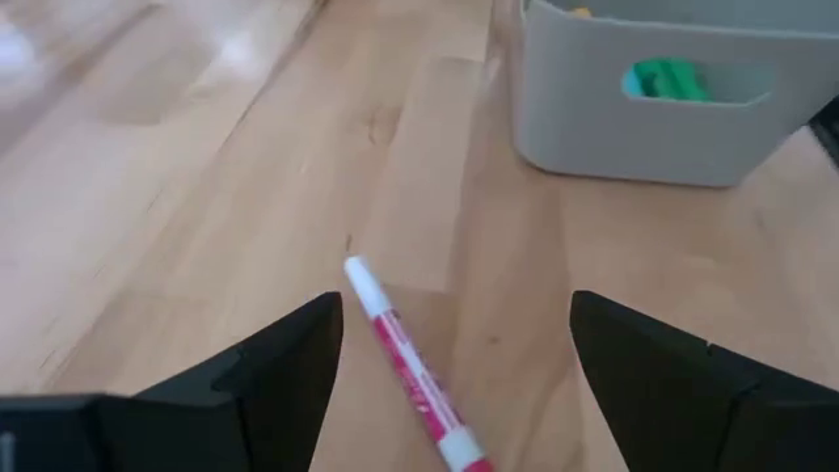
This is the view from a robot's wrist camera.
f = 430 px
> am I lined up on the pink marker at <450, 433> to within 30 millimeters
no
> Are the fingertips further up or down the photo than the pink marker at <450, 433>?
up
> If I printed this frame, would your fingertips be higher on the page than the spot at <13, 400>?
yes
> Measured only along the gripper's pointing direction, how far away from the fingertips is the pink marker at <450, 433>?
9 millimeters
